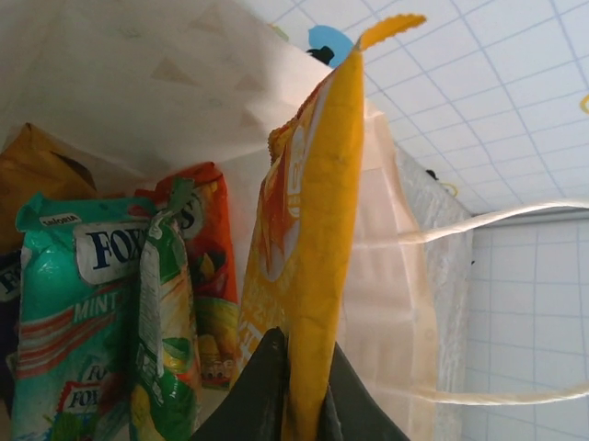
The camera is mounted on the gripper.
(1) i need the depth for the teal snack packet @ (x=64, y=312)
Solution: 0.168 m
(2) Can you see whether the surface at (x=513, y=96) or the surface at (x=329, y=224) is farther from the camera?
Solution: the surface at (x=513, y=96)
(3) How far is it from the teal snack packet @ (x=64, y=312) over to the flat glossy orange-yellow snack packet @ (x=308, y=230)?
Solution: 0.152 m
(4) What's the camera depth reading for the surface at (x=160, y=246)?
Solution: 0.194 m
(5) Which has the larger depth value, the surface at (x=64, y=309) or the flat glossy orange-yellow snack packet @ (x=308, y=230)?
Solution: the surface at (x=64, y=309)
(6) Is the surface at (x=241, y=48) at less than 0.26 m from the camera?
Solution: yes
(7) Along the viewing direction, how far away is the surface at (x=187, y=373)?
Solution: 0.190 m
